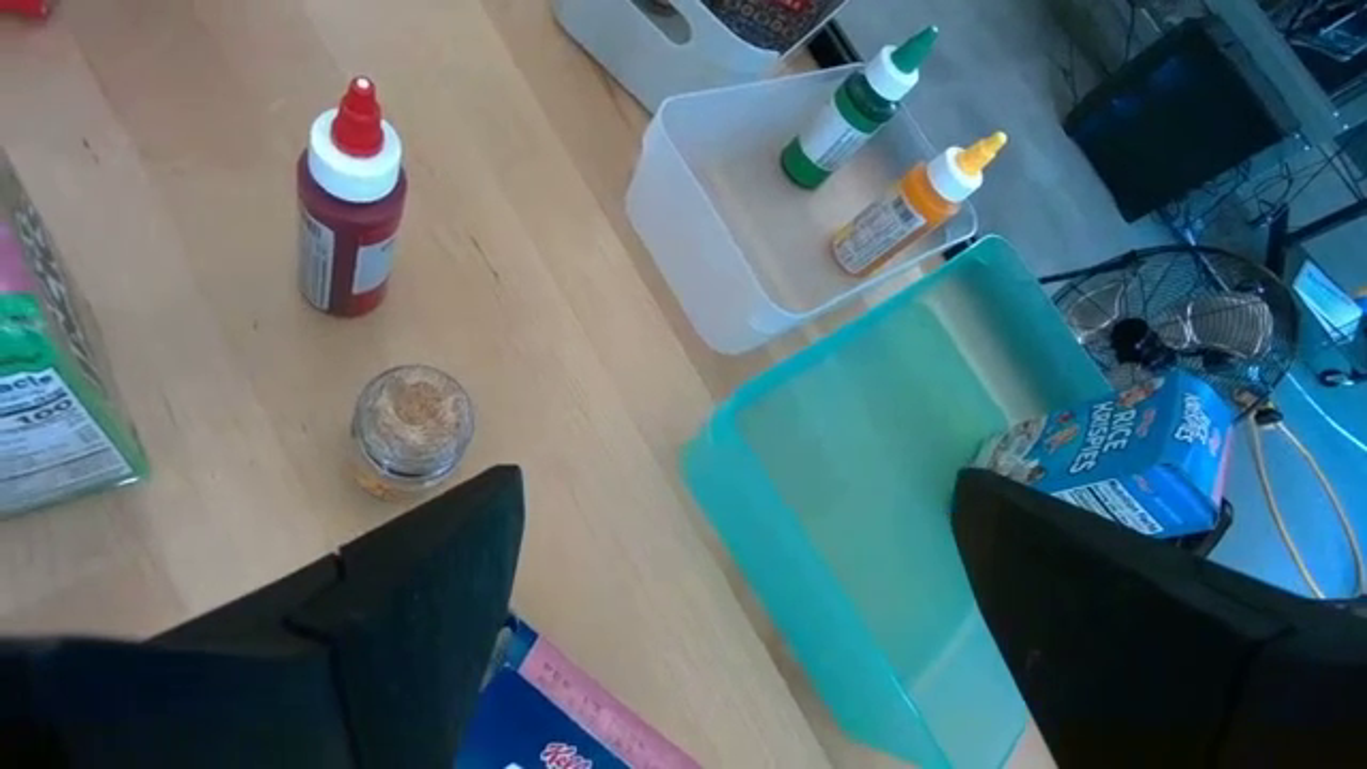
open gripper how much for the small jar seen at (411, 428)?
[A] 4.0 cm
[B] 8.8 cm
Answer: A
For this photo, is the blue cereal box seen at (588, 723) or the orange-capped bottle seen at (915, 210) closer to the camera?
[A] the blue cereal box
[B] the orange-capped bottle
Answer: A
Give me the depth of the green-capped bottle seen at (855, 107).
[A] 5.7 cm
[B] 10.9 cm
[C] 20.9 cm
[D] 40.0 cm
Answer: D
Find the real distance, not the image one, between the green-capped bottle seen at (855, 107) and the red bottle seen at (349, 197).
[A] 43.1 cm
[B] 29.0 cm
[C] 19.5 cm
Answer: B
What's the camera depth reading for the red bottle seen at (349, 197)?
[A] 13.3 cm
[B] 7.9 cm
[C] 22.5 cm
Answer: C
